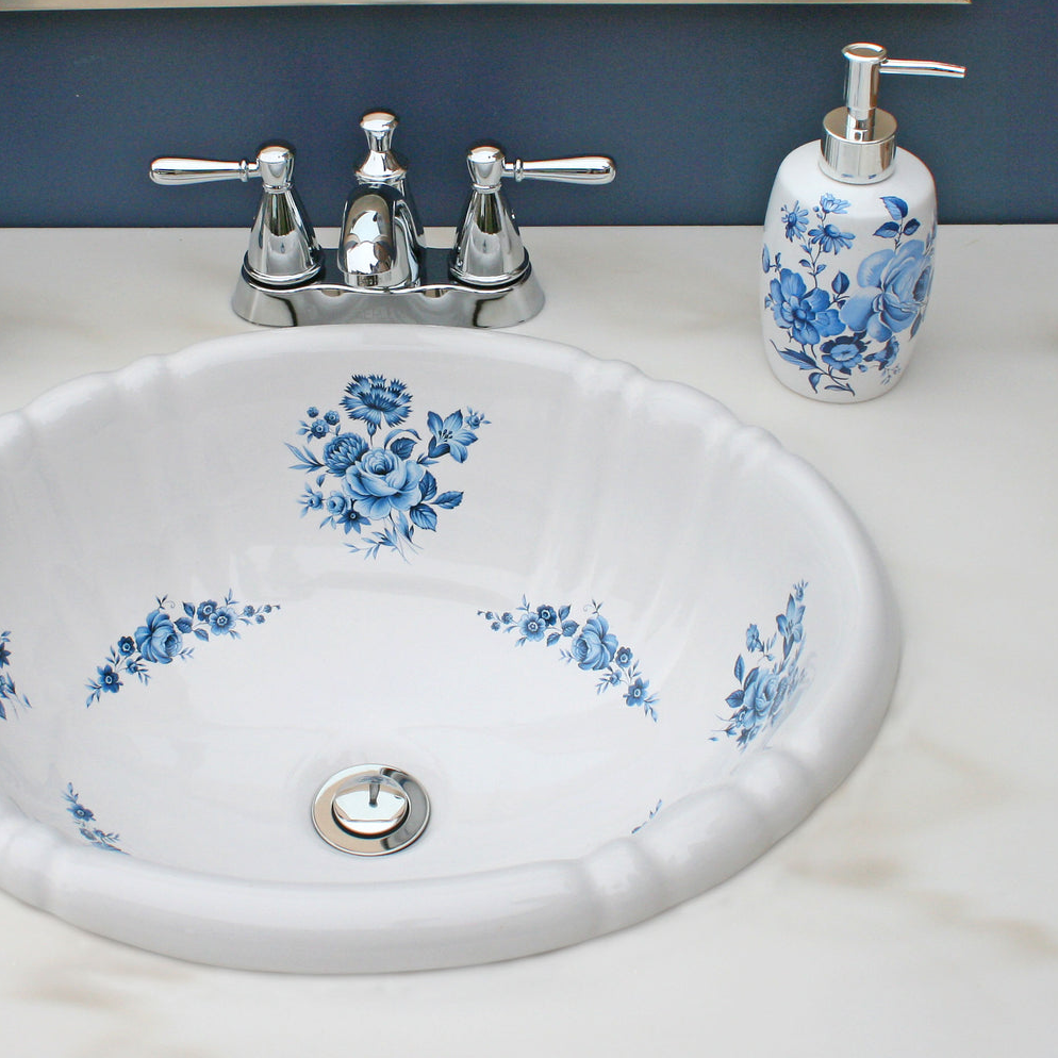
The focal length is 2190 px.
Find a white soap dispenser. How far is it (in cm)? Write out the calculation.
Position in the image: (848, 246)
Edge pixels: (827, 399), (876, 46)
Span in pixels = sqrt((876 - 827)^2 + (399 - 46)^2) = 356 px
Physical span: about 16.7 cm
Distance from the camera = focal length * physical span / span in pixels = 2190 * 16.7 / 356 = 102.7 cm
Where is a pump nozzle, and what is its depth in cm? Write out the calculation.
Position in the image: (864, 118)
Edge pixels: (839, 180), (894, 60)
Span in pixels = sqrt((894 - 839)^2 + (180 - 60)^2) = 132 px
Physical span: about 6.0 cm
Distance from the camera = focal length * physical span / span in pixels = 2190 * 6.0 / 132 = 99.5 cm
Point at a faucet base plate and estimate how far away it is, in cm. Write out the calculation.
Position in the image: (391, 301)
Edge pixels: (230, 304), (541, 298)
Span in pixels = sqrt((541 - 230)^2 + (304 - 298)^2) = 311 px
Physical span: about 15.8 cm
Distance from the camera = focal length * physical span / span in pixels = 2190 * 15.8 / 311 = 111.3 cm
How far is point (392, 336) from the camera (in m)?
1.101
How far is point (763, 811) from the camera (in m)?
0.868
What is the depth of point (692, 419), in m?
1.046
